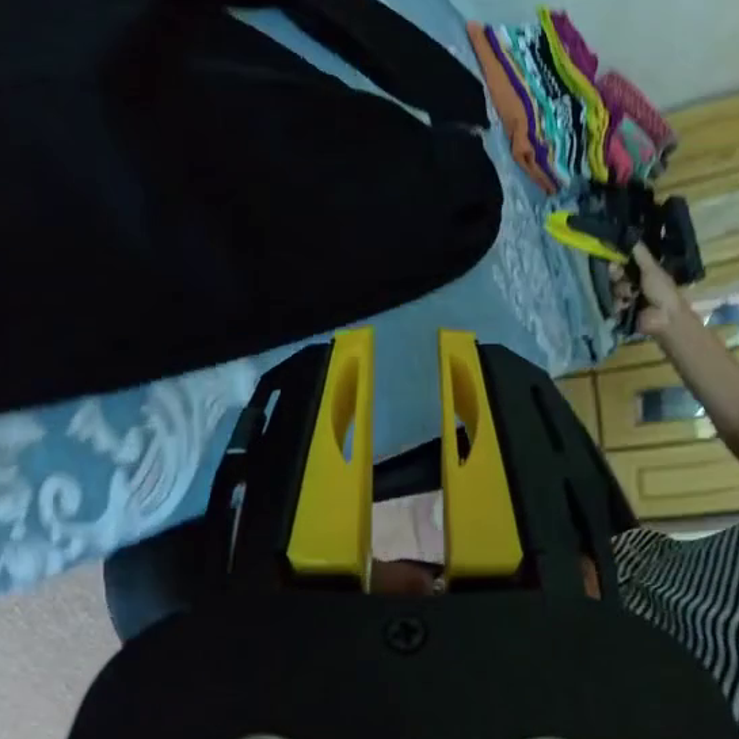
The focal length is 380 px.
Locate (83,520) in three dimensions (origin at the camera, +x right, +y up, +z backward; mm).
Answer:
(-172, -91, -182)

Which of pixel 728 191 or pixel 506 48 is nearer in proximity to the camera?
pixel 506 48

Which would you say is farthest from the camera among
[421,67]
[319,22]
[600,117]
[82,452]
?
[600,117]

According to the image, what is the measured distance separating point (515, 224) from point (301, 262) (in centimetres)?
83.5

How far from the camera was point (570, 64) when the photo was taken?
0.920 meters

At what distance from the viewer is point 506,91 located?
3.585 ft

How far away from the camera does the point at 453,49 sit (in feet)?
3.127

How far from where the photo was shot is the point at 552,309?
1.055 metres

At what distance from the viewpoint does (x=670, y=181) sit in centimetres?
187.3

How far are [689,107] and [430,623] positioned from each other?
3309mm

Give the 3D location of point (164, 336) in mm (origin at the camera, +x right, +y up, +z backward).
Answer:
(-136, 20, -234)

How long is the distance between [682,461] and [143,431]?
3.048 meters

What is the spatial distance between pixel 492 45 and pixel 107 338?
5.250 feet

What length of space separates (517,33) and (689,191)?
5.884 ft

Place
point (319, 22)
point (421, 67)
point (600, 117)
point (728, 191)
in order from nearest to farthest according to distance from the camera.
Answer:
point (319, 22) → point (421, 67) → point (600, 117) → point (728, 191)

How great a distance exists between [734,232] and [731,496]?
6.113 feet

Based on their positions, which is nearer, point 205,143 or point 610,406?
point 205,143

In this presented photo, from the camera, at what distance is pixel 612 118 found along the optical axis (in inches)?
36.34

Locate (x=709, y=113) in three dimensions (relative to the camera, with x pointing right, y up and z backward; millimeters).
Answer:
(2325, 1760, -1560)

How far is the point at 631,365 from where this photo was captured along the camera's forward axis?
2.286 metres

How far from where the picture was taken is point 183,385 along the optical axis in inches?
9.51

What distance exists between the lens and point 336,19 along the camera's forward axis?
460 mm
